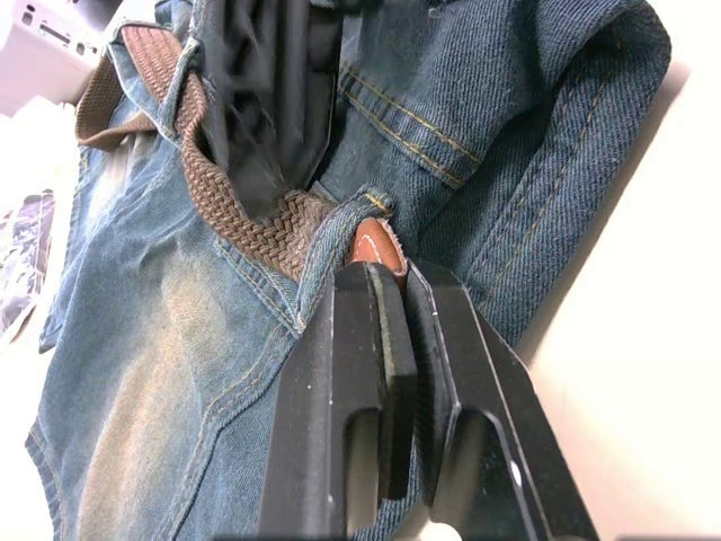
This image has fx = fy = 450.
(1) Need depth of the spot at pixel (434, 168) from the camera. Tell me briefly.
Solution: About 0.112 m.
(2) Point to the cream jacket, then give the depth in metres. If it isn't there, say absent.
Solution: absent
